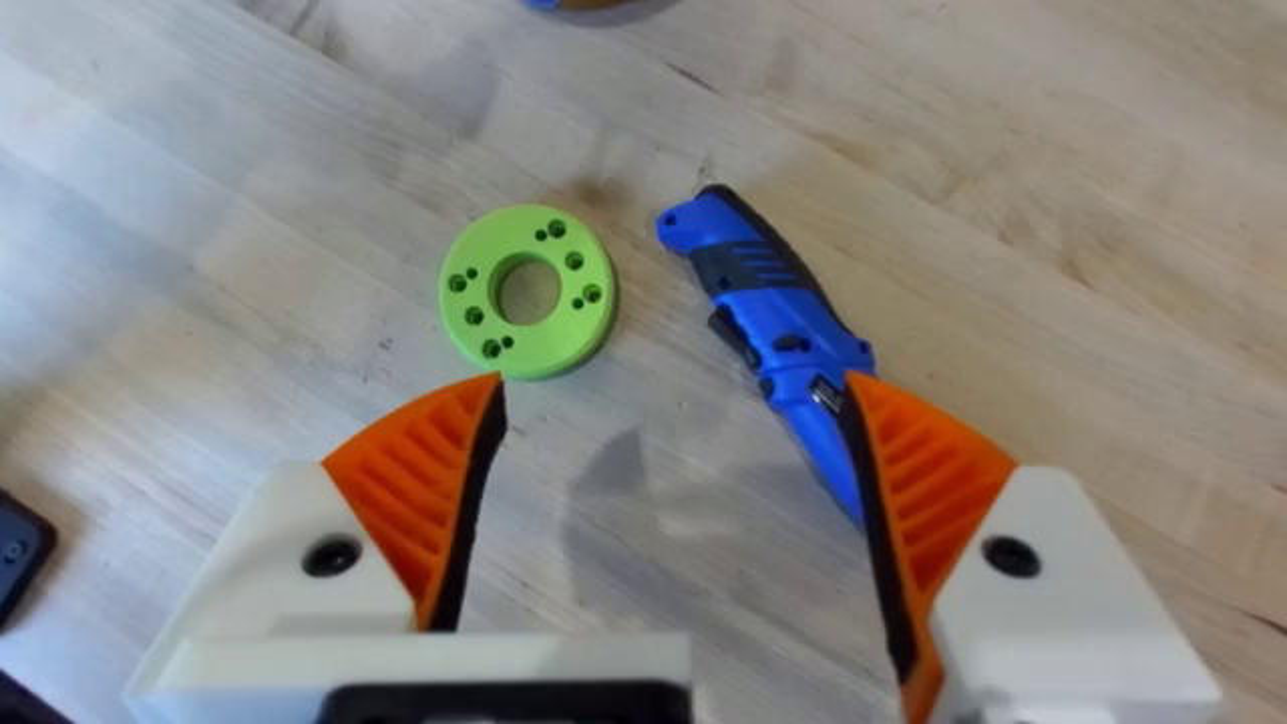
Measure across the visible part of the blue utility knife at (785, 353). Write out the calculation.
Physical size: about 4.6 cm
Edges: (755, 375), (837, 317)
Size in the image = sqrt((837 - 755)^2 + (375 - 317)^2) = 100 px
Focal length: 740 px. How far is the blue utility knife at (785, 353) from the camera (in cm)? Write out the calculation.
Depth = focal length * physical size / size in the image = 740 * 4.6 / 100 = 34.0 cm
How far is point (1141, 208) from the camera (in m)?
0.377
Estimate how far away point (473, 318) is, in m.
0.373
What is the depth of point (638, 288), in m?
0.384
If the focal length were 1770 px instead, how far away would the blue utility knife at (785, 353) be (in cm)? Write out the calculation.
Depth = focal length * physical size / size in the image = 1770 * 4.6 / 100 = 81.4 cm
